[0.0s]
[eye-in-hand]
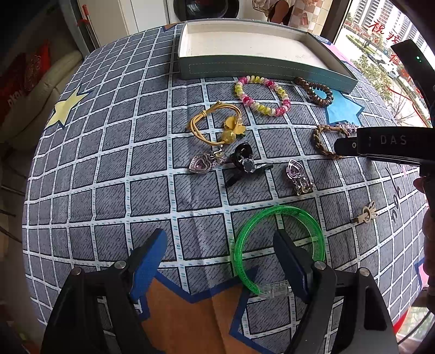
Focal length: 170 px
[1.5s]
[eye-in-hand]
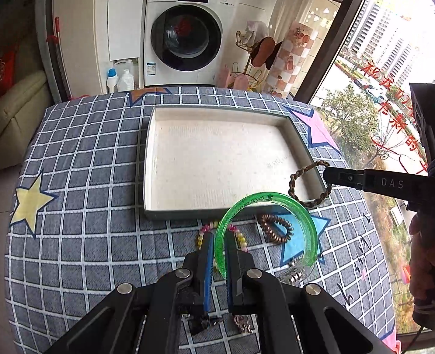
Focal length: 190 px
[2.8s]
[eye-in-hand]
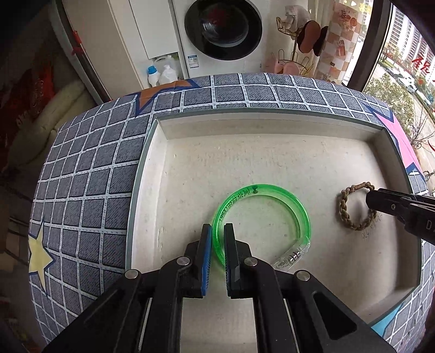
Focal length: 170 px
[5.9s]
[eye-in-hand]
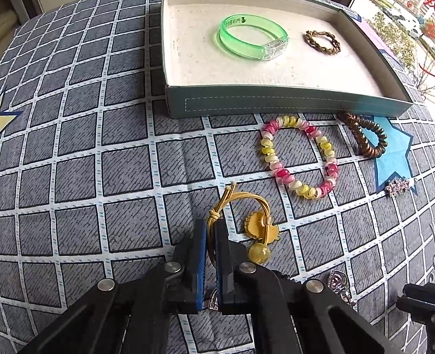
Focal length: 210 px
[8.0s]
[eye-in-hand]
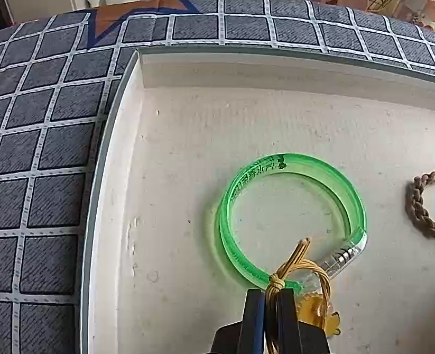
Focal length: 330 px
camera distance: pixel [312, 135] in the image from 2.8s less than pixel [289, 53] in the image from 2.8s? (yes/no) Yes
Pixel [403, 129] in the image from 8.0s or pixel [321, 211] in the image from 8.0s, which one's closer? pixel [321, 211] in the image from 8.0s
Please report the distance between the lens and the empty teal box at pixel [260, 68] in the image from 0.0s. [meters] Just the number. 0.175
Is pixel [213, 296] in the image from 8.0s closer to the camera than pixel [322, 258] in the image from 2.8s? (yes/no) No
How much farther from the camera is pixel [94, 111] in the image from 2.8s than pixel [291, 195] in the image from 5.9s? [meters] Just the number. 0.081
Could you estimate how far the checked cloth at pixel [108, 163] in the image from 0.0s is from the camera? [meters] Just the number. 0.147
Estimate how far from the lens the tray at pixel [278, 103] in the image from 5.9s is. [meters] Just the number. 0.157
